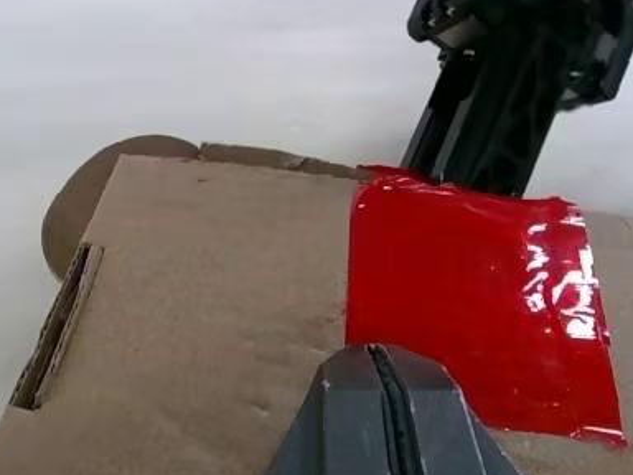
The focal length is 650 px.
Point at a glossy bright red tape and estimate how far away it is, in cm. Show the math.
Position in the image: (478, 282)
Endpoints: (348, 287), (605, 321)
Span in the image = √((605 - 348)² + (321 - 287)²) = 259 px
Physical span ≈ 4.8 cm
Distance from the camera = focal length × physical span / span in the image = 650 × 4.8 / 259 = 12.0 cm
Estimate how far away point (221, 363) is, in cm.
10.6
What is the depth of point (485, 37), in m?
0.173
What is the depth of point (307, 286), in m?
0.118
